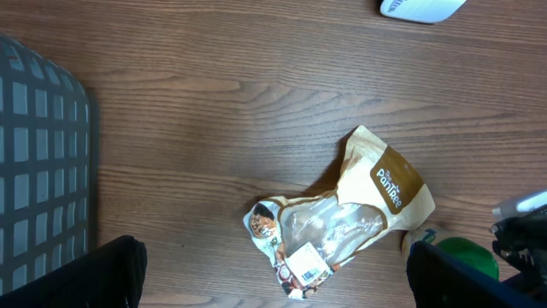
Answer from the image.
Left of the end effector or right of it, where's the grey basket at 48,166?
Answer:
Left, I think.
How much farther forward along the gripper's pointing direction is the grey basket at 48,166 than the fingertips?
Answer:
Around 5.5 in forward.
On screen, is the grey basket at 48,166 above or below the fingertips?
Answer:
The grey basket at 48,166 appears above the fingertips in the photo.
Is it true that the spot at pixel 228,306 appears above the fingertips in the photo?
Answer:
No.
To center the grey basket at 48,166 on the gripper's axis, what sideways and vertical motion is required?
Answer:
Move the gripper 7.8 in left and 1.7 in down.
